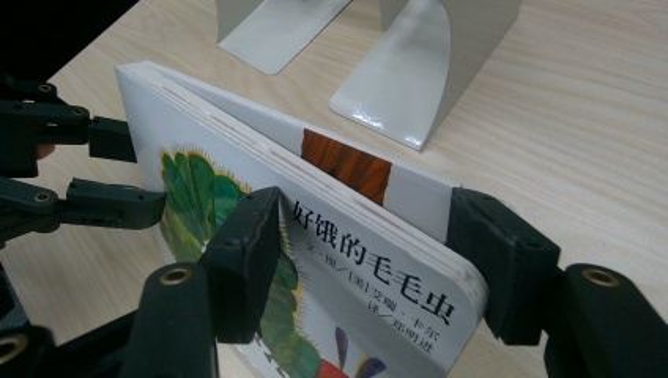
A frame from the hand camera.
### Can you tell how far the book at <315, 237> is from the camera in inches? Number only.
3.6

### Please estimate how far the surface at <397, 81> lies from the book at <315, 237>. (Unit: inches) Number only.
7.8

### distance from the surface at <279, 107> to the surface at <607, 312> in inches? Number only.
9.9

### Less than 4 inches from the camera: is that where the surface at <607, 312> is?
Yes

